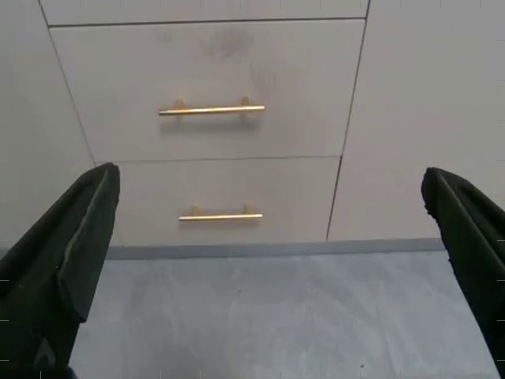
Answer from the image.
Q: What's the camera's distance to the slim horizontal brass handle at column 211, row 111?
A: 58.4cm
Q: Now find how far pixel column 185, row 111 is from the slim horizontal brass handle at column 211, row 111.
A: 3.7cm
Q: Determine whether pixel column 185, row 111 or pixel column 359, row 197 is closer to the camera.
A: Pixel column 185, row 111
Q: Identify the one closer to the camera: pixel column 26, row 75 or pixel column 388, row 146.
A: Pixel column 26, row 75
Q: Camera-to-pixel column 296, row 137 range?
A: 64.2cm
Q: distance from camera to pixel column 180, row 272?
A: 85.5cm
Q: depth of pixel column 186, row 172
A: 68.0cm
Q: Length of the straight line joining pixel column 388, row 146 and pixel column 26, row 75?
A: 54.5cm
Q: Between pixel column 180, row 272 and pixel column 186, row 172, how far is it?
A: 27.0cm
